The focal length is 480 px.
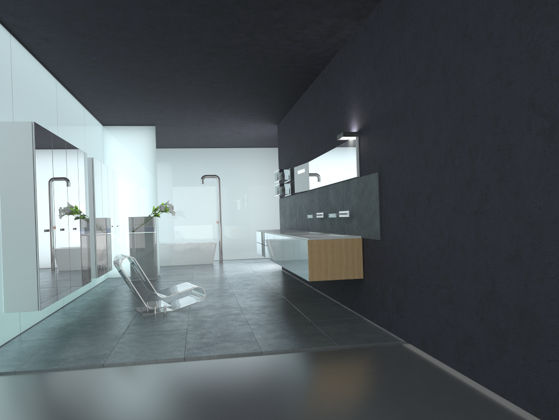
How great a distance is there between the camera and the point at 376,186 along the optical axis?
575 centimetres

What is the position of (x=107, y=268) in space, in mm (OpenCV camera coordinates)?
(-3505, 968, 9850)

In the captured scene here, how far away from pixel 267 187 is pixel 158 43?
10.1 meters

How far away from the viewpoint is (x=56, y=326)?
650 centimetres

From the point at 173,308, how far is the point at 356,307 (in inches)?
110

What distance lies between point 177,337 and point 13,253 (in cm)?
214

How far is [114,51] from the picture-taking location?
6.85 m

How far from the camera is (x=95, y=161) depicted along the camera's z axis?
906 centimetres

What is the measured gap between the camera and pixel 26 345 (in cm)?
548

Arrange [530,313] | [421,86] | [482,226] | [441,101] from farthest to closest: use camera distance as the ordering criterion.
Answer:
[421,86]
[441,101]
[482,226]
[530,313]

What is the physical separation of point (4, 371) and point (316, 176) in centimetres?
559

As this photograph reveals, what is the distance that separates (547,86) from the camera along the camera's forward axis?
116 inches

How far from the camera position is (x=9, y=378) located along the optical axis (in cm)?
440

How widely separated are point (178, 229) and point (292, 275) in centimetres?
605

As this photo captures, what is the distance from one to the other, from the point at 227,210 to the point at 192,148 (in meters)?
2.35

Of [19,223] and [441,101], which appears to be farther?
[19,223]

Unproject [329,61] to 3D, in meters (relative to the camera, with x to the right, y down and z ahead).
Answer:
(0.79, -2.50, 7.61)

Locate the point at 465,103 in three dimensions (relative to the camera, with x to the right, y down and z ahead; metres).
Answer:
(1.48, -0.93, 3.85)

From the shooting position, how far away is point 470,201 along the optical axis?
3.83 metres

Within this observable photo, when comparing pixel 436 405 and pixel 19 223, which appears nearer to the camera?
pixel 436 405

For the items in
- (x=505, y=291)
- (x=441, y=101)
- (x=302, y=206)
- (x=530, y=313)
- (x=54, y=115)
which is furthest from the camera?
(x=302, y=206)

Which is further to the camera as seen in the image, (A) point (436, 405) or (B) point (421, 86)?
(B) point (421, 86)

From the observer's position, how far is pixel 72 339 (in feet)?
18.8
